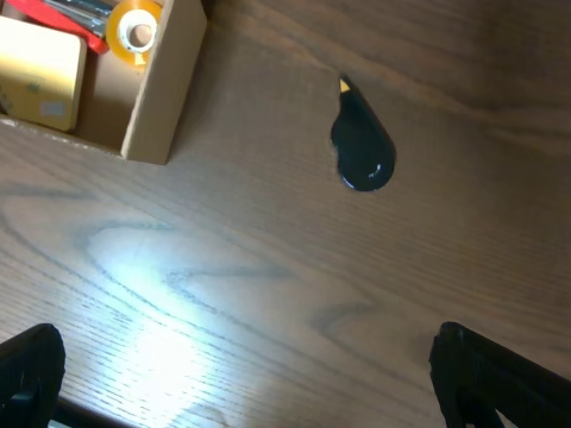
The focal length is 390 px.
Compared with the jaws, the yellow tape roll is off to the left.
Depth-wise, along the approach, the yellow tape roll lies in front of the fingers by 29.2 centimeters.
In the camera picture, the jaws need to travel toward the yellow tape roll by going up.
